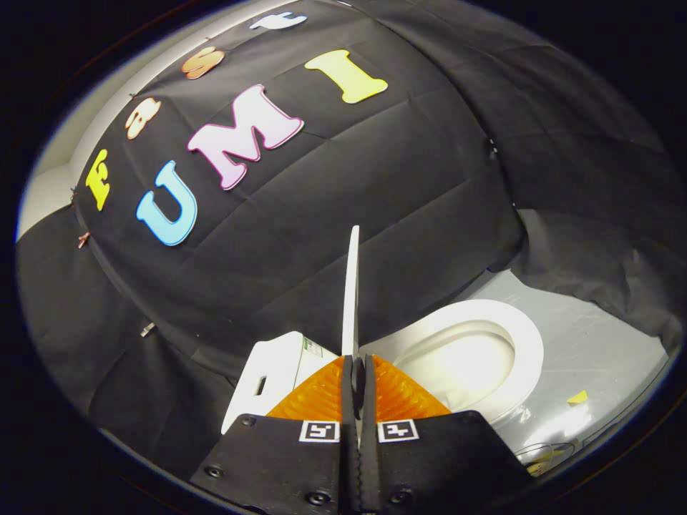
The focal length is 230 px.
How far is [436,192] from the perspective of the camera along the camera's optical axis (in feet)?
2.348

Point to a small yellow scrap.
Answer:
(577,397)

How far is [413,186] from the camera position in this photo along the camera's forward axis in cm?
70.9

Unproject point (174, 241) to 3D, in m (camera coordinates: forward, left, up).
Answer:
(0.809, 0.720, 0.087)

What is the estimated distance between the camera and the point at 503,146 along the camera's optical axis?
583mm

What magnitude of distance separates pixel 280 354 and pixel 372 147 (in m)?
0.717

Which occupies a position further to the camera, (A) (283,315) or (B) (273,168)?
(A) (283,315)

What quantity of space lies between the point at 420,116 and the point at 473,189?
343 mm

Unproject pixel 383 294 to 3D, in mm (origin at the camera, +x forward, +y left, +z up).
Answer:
(891, -153, -164)

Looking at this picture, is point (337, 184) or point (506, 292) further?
point (506, 292)

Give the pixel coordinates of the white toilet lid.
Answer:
(351,286)

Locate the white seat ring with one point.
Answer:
(526, 350)

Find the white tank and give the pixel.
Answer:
(275, 368)

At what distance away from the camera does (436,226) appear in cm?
77.0

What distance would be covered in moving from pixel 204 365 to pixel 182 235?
827 millimetres

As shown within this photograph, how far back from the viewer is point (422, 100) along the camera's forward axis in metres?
0.567

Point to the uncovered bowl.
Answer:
[461, 361]

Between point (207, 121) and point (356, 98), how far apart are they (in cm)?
54.0

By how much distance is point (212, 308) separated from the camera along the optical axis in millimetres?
934

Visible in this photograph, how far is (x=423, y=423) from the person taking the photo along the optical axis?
5.9 cm

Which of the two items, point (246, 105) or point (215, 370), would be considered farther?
point (215, 370)

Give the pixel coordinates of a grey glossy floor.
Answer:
(605, 343)

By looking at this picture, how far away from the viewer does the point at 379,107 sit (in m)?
0.591
